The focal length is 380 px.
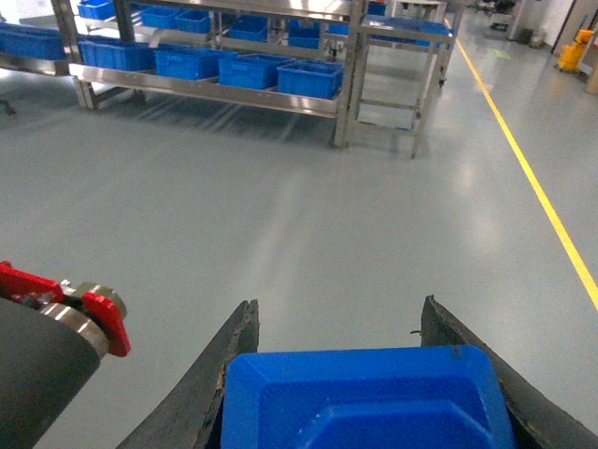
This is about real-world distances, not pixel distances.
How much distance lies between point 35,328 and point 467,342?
0.420m

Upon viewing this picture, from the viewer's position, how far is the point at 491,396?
6.2 centimetres

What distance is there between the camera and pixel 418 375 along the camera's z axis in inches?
2.44

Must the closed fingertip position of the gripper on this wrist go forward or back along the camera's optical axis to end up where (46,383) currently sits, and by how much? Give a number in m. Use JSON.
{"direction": "forward", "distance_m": 0.242}

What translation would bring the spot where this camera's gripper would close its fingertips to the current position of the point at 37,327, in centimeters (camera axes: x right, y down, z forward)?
(-27.1, 6.9, 26.7)

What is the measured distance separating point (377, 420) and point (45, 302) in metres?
0.439

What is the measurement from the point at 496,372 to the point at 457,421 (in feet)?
0.043

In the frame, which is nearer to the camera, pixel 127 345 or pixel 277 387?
pixel 277 387

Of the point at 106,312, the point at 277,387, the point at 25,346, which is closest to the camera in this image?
the point at 277,387

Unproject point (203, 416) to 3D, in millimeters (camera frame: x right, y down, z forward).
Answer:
(-16, 28, 58)

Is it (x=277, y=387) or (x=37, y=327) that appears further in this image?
(x=37, y=327)

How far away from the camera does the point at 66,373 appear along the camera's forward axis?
1.184 feet

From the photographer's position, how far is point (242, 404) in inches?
2.66

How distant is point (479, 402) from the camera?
0.063m

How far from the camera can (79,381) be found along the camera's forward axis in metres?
0.377

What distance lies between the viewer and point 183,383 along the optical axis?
6.3cm

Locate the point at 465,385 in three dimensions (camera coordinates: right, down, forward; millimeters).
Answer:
(28, 26, 66)

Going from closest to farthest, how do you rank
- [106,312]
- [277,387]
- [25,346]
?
1. [277,387]
2. [25,346]
3. [106,312]

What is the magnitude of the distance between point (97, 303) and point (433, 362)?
0.415m

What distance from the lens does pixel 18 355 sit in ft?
1.122

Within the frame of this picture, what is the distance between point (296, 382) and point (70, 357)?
39.7 cm

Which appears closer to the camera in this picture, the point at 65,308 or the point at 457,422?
the point at 457,422

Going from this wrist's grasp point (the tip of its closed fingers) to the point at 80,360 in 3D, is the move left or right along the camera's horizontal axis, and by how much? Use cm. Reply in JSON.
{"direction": "left", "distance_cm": 23.5}

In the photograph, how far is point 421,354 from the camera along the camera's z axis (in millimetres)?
71

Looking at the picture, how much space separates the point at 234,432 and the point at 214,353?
0.014 metres

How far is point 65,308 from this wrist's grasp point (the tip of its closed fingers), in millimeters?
392

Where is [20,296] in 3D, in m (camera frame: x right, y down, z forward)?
(-0.300, 0.065, 0.394)
